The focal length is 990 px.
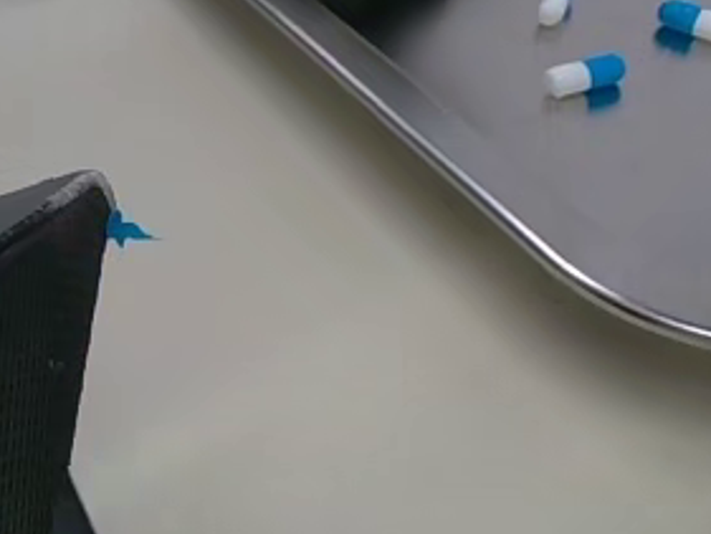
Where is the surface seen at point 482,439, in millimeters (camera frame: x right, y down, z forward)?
(22, 29, 174)

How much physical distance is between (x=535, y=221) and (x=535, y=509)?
1.85 inches

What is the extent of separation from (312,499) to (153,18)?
0.161 m

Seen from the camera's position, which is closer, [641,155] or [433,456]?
[433,456]

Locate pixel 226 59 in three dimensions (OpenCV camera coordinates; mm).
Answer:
(-35, -55, 260)

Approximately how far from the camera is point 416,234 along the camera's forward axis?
0.689 ft

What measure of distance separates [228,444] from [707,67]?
0.153 meters

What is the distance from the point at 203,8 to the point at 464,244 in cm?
12.0

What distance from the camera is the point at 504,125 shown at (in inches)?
9.05

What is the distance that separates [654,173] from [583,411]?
0.217 feet

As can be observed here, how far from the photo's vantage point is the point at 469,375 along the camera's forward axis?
18.3 centimetres

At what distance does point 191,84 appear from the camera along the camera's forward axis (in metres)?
0.255

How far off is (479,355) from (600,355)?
0.073 feet

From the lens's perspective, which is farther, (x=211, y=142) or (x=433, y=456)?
(x=211, y=142)

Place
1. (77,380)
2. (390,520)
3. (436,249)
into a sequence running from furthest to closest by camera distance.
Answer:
(436,249)
(390,520)
(77,380)

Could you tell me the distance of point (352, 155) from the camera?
0.230 meters

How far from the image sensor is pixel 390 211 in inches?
8.49

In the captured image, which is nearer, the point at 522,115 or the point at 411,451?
the point at 411,451

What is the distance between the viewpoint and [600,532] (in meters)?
0.160

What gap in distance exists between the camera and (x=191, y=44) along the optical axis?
0.267 metres

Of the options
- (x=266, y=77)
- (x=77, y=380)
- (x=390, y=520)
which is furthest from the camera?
(x=266, y=77)

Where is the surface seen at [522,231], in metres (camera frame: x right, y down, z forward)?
(0.028, -0.006, 0.167)

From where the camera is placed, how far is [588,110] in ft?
0.765
